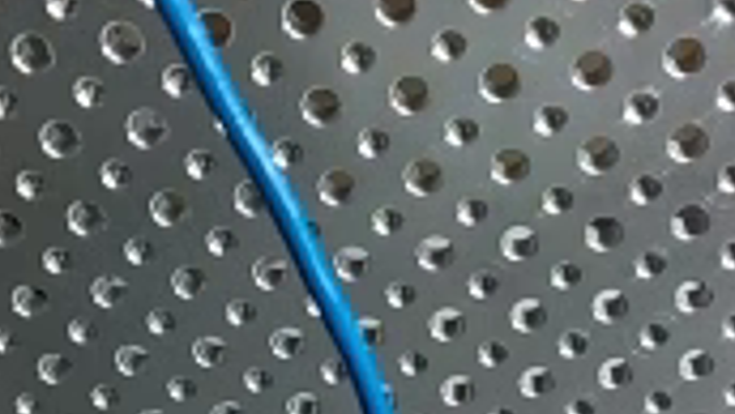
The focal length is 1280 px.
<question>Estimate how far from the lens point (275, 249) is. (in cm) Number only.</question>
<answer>30.5</answer>
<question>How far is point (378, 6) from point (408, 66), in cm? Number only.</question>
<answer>1.4</answer>
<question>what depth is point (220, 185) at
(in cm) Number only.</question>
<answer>29.8</answer>
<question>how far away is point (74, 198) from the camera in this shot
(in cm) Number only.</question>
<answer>30.1</answer>
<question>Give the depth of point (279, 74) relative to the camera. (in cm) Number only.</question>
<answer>28.7</answer>
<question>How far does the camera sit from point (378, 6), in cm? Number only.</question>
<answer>27.8</answer>
